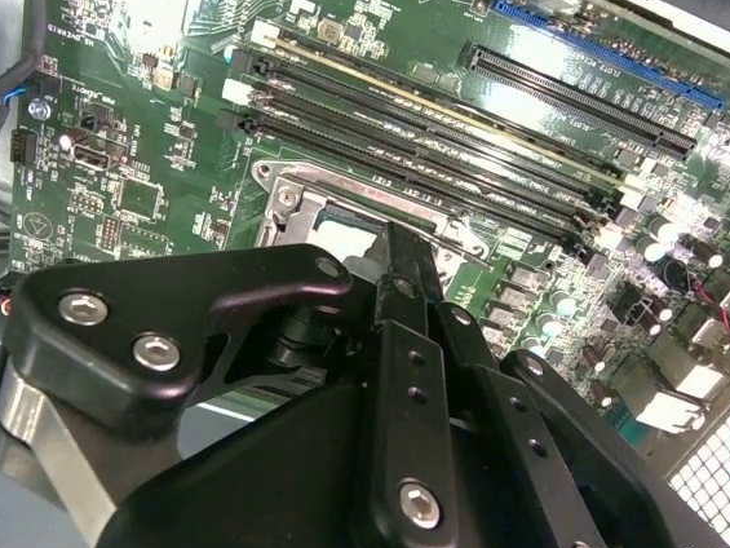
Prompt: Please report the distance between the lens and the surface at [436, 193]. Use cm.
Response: Somewhere near 20.5 cm.

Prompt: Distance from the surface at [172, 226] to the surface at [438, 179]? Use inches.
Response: The distance is about 4.5 in.

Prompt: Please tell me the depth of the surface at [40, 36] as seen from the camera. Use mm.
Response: Close to 178 mm.

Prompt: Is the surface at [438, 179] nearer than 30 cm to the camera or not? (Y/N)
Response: Y

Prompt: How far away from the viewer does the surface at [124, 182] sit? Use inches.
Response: 8.3 in from the camera.

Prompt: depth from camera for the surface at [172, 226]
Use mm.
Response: 219 mm.

